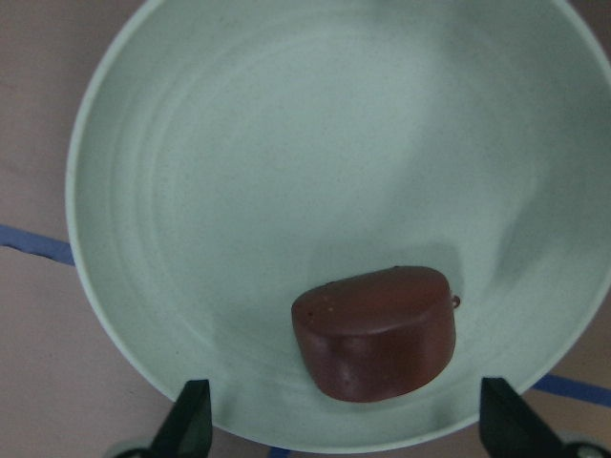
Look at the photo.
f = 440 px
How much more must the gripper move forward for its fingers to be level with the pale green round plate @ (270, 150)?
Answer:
1.7 centimeters
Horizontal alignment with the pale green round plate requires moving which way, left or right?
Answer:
left
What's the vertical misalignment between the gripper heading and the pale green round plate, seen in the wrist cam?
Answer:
up by 8.7 centimeters
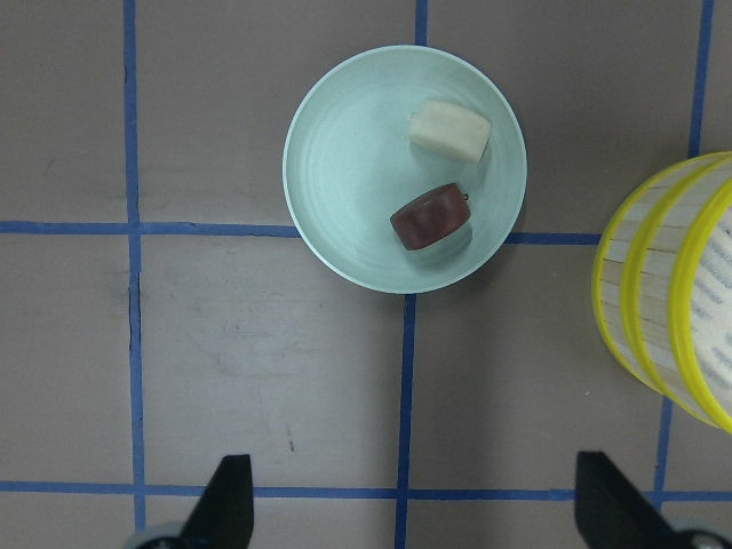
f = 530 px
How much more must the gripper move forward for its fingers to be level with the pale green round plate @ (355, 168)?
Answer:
30.6 centimeters
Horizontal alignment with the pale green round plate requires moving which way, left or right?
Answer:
left
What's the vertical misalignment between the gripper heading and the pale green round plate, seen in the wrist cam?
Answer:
up by 11.6 centimeters
